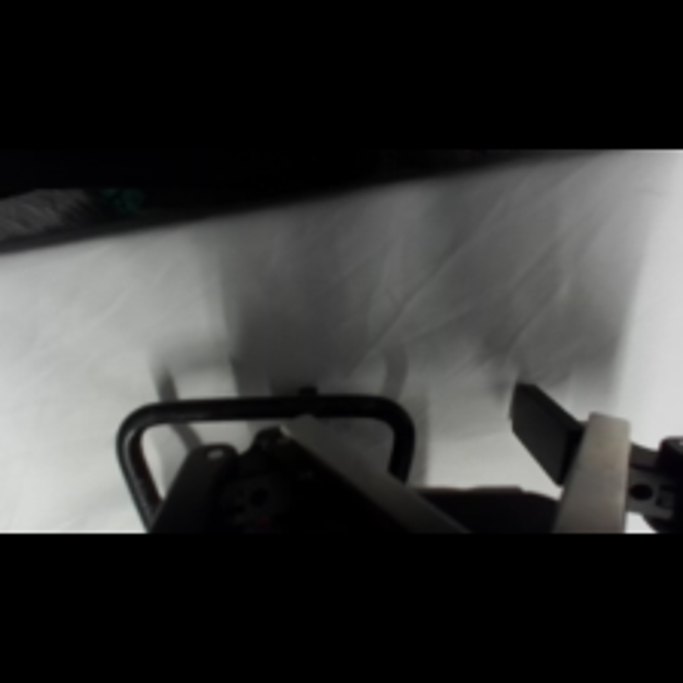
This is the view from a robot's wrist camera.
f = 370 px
I'd like the distance from the camera to the point at (38, 251). In centimeters, please. No need to be exact. Digits only. 13
What's the 3D distance the point at (407, 263) to the point at (59, 349) in centimeters? No need to be exact. Digits only. 14
What is the depth value of the point at (507, 410) in centimeters? No need to be exact. Digits only. 16
Along the viewing direction, how far away is the point at (59, 349) in centimeters? No need to be exact. Digits only. 14
How far does the camera sit from the point at (397, 400) in centimeters? No need to be exact. Digits only. 15
How far is the point at (489, 275) from me, looking through this camera in centimeters? No need to be exact. Digits only. 14
Quick check: how far is the point at (397, 400) from the point at (507, 410) in centimeters? No need to be exact. Digits only. 5
Is the gap between the camera and the point at (407, 263) smaller than 20 cm? Yes.
